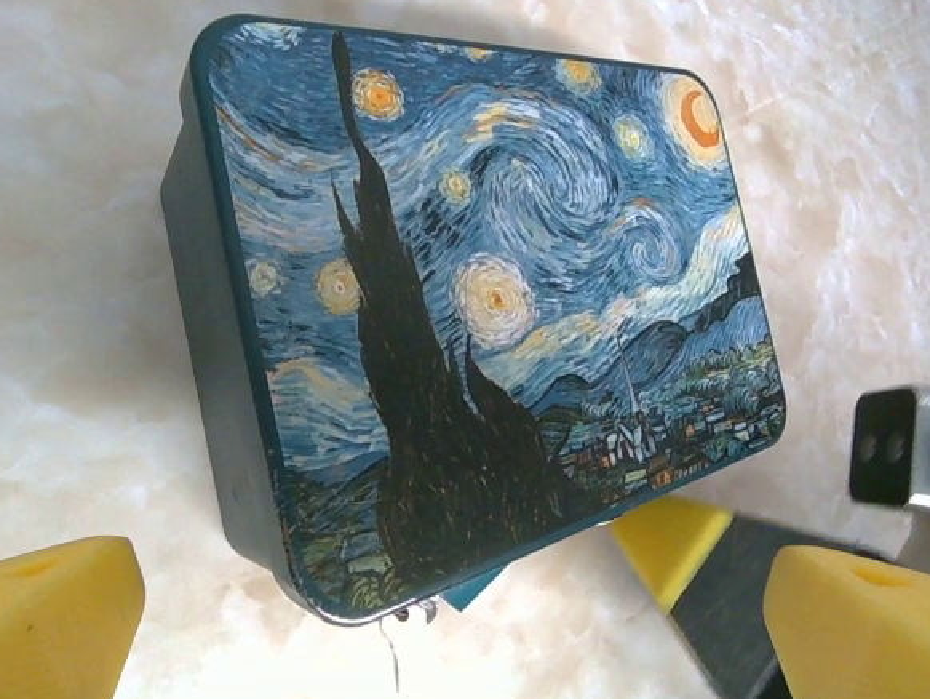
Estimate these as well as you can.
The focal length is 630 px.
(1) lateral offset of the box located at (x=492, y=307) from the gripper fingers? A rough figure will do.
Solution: right by 0.01 meters
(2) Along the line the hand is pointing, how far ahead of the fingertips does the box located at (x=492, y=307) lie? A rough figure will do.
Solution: 0.07 meters
